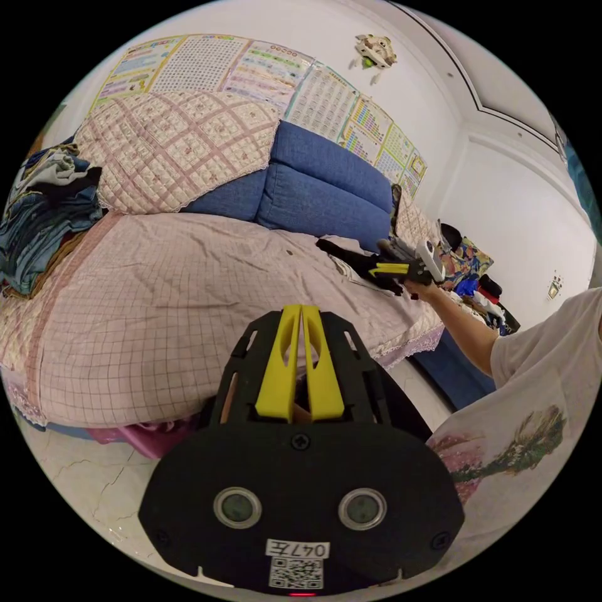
> Which is the more distant of the point at x=308, y=278 and the point at x=195, y=359?
Options: the point at x=195, y=359 | the point at x=308, y=278
the point at x=308, y=278
> Is the point at x=192, y=393 nearer to the camera than the point at x=159, y=211, or the other way round?
Options: the point at x=159, y=211 | the point at x=192, y=393
the point at x=192, y=393
> Distance of the point at x=167, y=370 from the lens?
Options: 23.5 centimetres | 12.9 centimetres
23.5 centimetres
> Compute the depth of the point at x=152, y=307 in camera coordinates.
Options: 30.0 centimetres | 16.2 centimetres
30.0 centimetres
> how far away is the point at x=359, y=153 from the camera in this shot
Options: 139.7 centimetres | 261.5 centimetres
139.7 centimetres
> How far would I have to move to get from the point at x=308, y=278 to the point at x=359, y=153 in a straight line?
Options: 176.9 centimetres | 335.7 centimetres | 93.3 centimetres
176.9 centimetres
